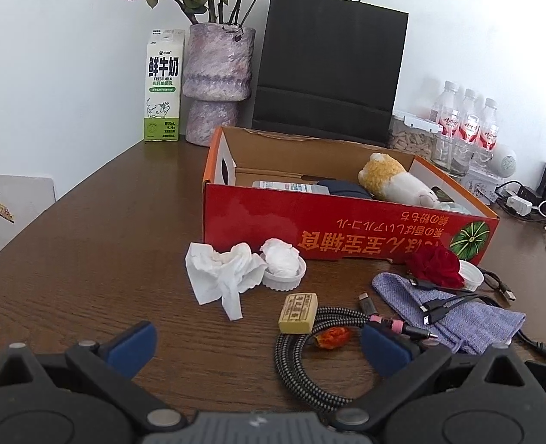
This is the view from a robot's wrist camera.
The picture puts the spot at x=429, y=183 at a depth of 45.6 cm.
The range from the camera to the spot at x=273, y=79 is 54.4 cm.
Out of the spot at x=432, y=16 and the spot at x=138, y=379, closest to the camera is the spot at x=138, y=379.
